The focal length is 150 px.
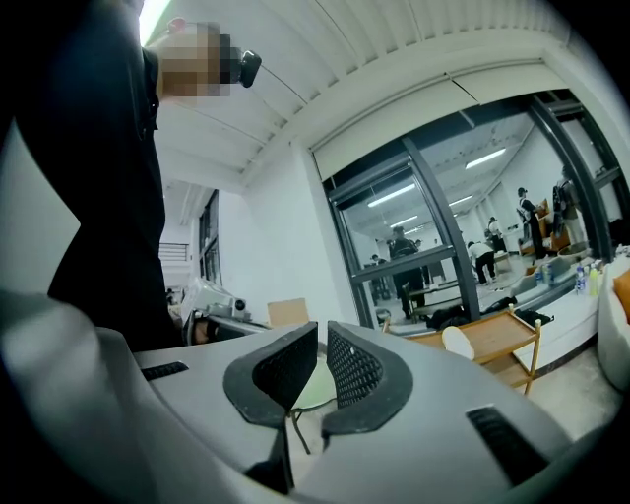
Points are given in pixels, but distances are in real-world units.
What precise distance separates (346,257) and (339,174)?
2.719ft

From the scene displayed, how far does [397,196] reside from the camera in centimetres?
118.6

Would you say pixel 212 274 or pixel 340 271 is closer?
pixel 340 271

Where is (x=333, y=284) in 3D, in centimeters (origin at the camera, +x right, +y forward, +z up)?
(9.8, 108.6, -26.5)

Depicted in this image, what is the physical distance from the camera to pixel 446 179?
114.8cm

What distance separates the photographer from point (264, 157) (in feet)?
5.232

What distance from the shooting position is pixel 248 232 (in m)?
1.852

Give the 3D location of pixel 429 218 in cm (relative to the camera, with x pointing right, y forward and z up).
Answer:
(87.8, 101.8, 25.3)

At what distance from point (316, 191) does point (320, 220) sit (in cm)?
31.8

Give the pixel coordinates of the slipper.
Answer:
(458,342)

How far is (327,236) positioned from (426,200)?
0.857 meters

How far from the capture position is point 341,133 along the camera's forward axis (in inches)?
51.89

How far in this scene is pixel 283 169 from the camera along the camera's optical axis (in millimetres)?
1495

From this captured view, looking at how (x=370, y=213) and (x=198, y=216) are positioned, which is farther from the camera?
(x=198, y=216)

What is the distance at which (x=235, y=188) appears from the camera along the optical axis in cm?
184.7

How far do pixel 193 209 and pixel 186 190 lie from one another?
978mm

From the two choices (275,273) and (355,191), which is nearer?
(355,191)

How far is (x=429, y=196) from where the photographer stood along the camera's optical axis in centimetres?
92.9
